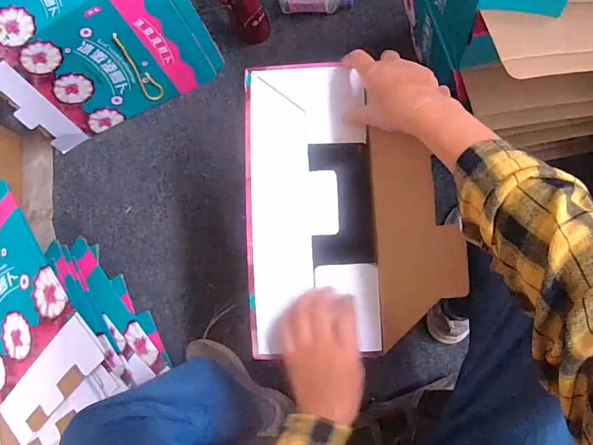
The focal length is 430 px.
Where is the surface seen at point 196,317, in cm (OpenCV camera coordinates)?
(-20.5, 19.0, 83.3)

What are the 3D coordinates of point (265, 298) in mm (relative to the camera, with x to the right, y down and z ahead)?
(-33, 81, 449)

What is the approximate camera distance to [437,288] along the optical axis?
0.38 m

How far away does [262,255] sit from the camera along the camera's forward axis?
1.492ft

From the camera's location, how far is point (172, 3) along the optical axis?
0.71 meters

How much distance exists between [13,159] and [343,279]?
1077 millimetres

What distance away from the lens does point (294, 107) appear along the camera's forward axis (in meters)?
0.47

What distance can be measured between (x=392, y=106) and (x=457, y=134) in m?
0.07

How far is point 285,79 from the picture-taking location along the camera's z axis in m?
0.47

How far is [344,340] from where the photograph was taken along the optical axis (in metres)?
0.38

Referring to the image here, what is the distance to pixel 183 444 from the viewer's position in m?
0.42

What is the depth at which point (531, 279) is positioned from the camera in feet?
0.85

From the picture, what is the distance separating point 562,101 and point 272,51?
66.0 cm

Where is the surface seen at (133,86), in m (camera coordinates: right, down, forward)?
(-0.371, -0.305, 0.876)

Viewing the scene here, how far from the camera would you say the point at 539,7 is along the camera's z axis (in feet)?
1.13
